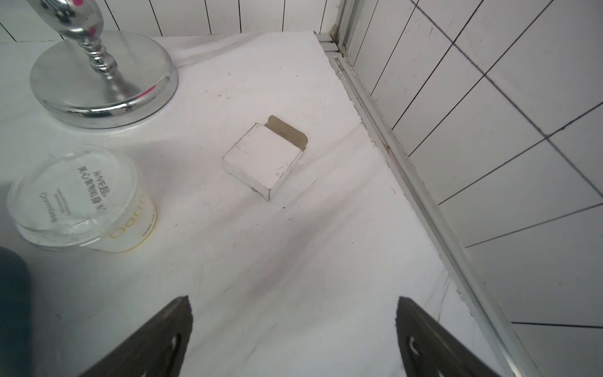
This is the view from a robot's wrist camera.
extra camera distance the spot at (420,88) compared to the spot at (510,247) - 7.4 centimetres
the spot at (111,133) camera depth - 23.5 centimetres
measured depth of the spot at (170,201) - 20.6 centimetres
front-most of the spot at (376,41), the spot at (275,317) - the spot at (275,317)
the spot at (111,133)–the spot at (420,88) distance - 39.6 centimetres
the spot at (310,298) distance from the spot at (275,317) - 3.3 centimetres
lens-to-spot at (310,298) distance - 18.6 centimetres
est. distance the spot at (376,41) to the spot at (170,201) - 38.8 centimetres
